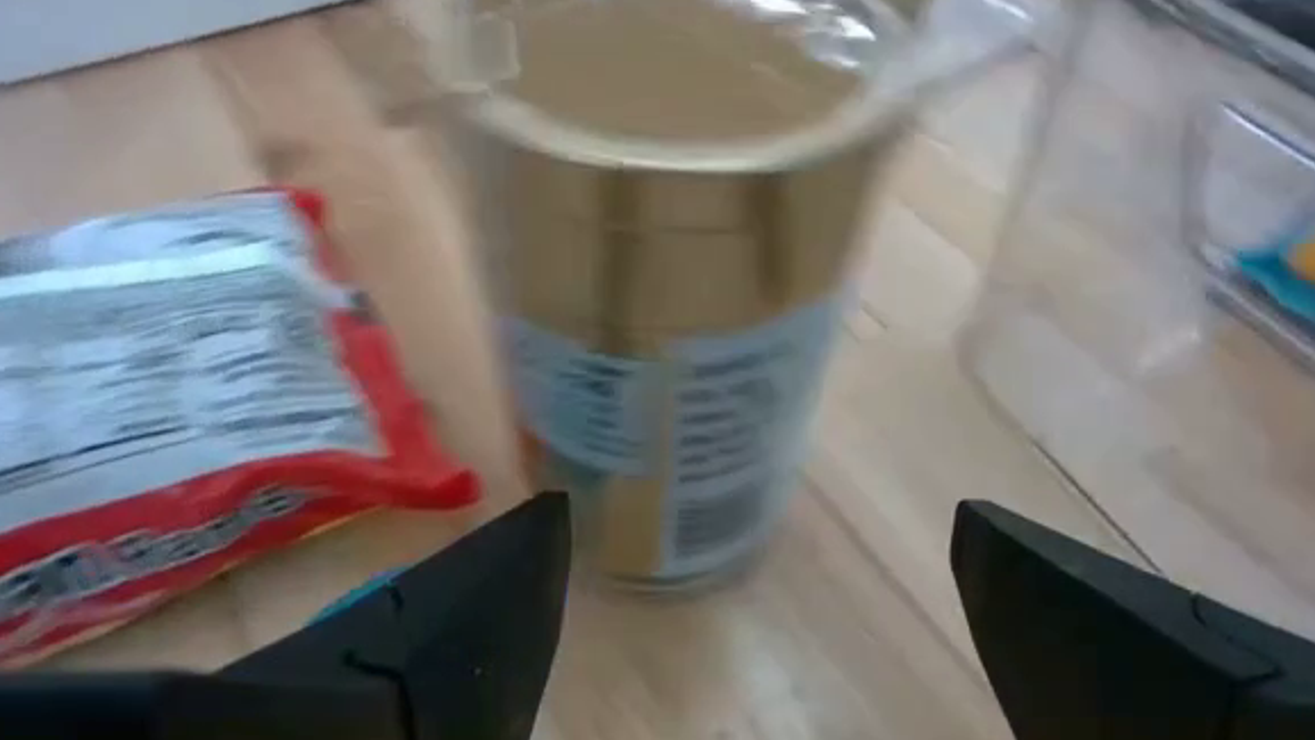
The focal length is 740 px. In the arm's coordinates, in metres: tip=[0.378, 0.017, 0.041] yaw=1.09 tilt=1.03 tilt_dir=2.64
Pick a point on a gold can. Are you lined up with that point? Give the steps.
Gold can: pixel (676, 331)
Where the gripper would land, going straight down: (737, 661)
Offset right in the image ≈ -0.014 m
Offset up in the image ≈ 0.010 m
Image right, in the arm's axes = (cos(yaw), sin(yaw)) = (cos(1.09), sin(1.09)) = (0.462, 0.887)
Image up, in the arm's axes = (-sin(yaw), cos(yaw)) = (-0.887, 0.462)
Move = offset right · image right + offset up · image up = -0.014 · (0.462, 0.887) + 0.010 · (-0.887, 0.462) = (-0.015, -0.008) m
Goal = tip + move = (0.378, 0.017) + (-0.015, -0.008) = (0.363, 0.009) m
Distance to move = √((-0.015)² + (-0.008)²) = 0.017 m
Lined up (within 0.02 m)? 0.017 < 0.02, so yes
